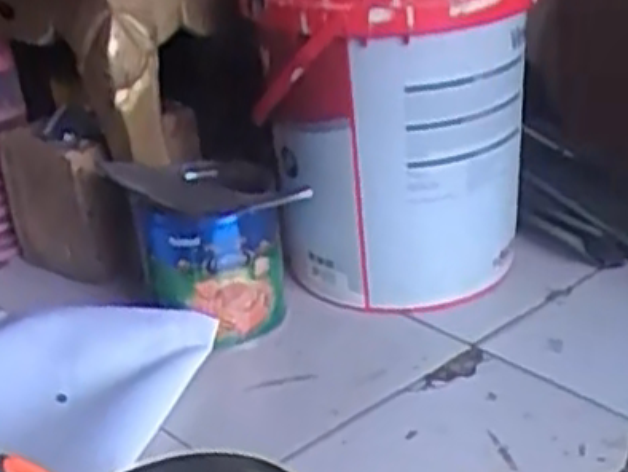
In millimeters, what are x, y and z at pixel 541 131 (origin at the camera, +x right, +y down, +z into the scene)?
(313, -144, 1364)

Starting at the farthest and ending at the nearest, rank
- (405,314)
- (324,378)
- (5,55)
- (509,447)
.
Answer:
1. (5,55)
2. (405,314)
3. (324,378)
4. (509,447)

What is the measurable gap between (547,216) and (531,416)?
0.38 metres

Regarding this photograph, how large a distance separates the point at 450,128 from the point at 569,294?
0.794ft

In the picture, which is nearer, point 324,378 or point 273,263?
point 324,378

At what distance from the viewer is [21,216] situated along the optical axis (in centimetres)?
122.1

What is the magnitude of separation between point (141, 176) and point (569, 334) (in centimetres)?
46.9

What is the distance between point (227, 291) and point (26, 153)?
31.7 centimetres

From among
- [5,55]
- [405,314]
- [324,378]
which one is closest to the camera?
[324,378]

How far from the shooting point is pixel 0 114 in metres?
1.21

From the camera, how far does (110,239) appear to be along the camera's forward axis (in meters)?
1.17

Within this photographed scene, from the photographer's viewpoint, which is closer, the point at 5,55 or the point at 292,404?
the point at 292,404

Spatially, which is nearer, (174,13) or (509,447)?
(509,447)

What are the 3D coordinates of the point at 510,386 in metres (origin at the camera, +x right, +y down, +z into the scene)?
(0.188, 0.144, 0.943)

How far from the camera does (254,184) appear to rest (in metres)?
1.05

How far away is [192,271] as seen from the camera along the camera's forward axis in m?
1.00

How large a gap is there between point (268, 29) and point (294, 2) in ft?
0.21

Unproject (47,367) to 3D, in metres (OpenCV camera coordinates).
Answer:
(-0.256, 0.127, 0.982)

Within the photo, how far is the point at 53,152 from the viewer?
1140 millimetres

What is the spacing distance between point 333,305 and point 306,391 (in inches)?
6.09

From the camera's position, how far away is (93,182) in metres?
1.14

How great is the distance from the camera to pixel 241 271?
1.01m

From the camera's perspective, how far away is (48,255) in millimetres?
1231
